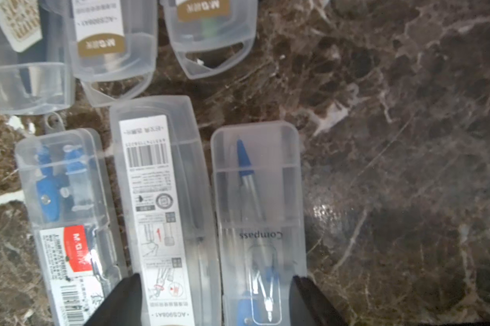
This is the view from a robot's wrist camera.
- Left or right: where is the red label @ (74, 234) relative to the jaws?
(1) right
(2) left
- 2
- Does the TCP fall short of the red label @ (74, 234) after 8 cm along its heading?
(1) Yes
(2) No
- 2
